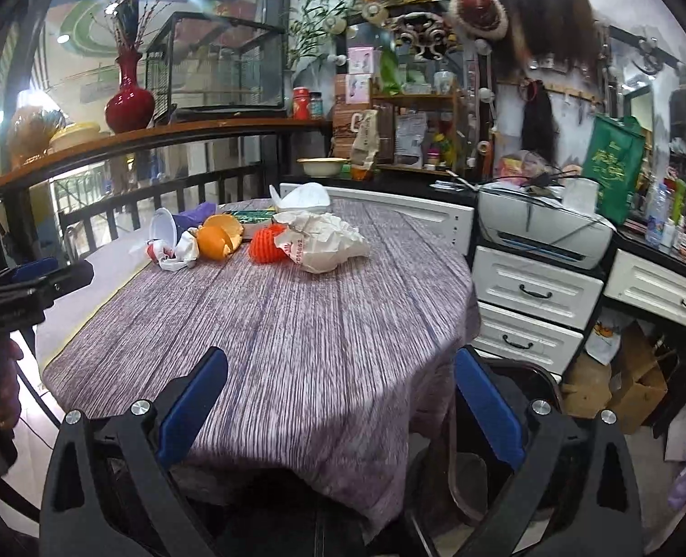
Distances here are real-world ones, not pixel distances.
[INFO] Euclidean distance pixel x=312, y=134 to pixel x=386, y=248: 50.6 in
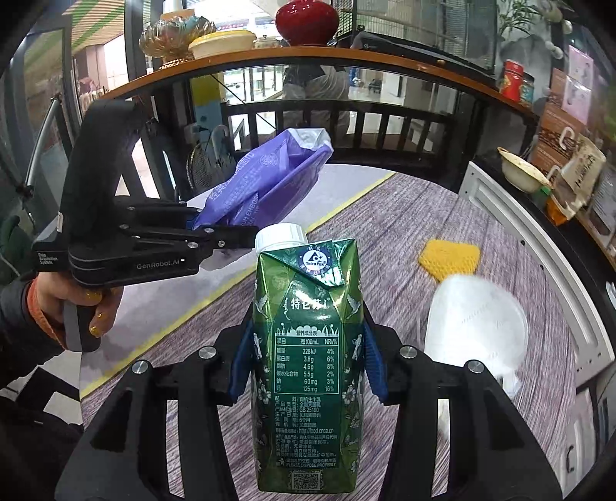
[INFO] Euclidean distance pixel x=423, y=394 to pixel x=297, y=123: 50.2 in
